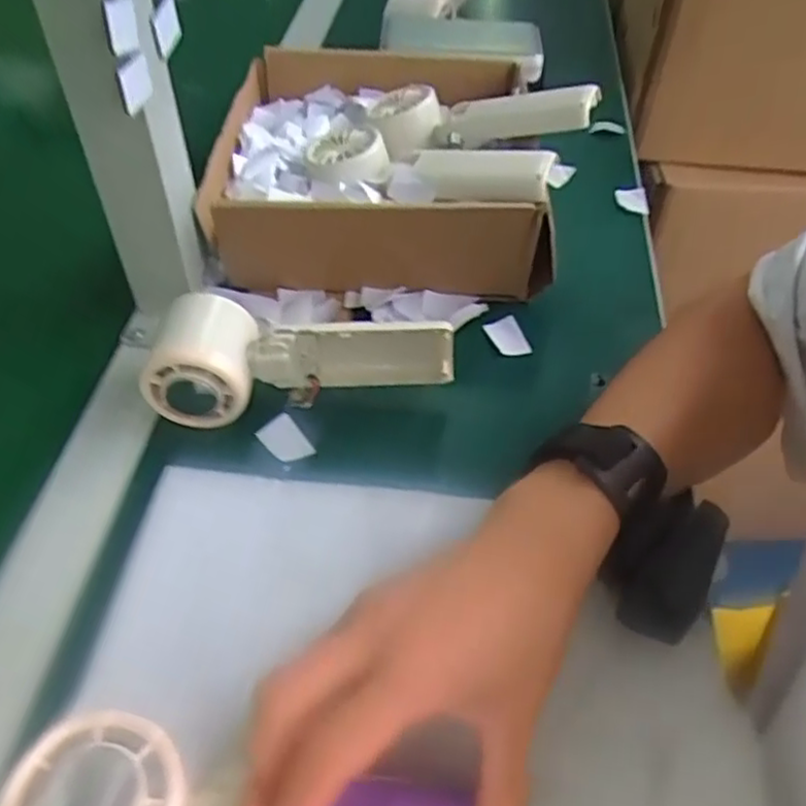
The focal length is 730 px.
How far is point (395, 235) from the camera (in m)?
0.487
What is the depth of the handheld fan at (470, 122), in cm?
50.3
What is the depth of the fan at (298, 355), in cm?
40.4
